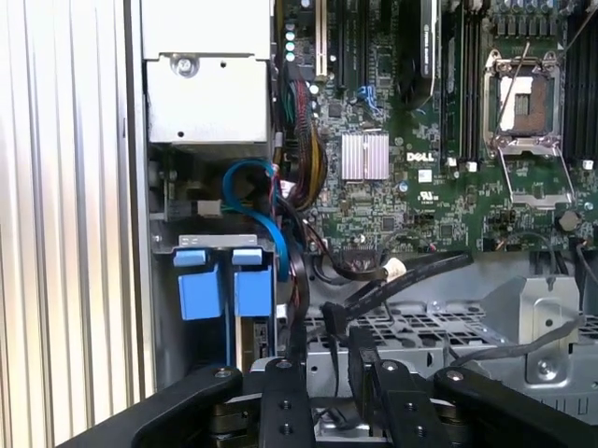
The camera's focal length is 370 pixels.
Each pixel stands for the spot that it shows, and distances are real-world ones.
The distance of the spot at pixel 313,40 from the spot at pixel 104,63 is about 20 centimeters.
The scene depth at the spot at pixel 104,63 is 35 centimeters.
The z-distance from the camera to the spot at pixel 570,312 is 29 centimeters.
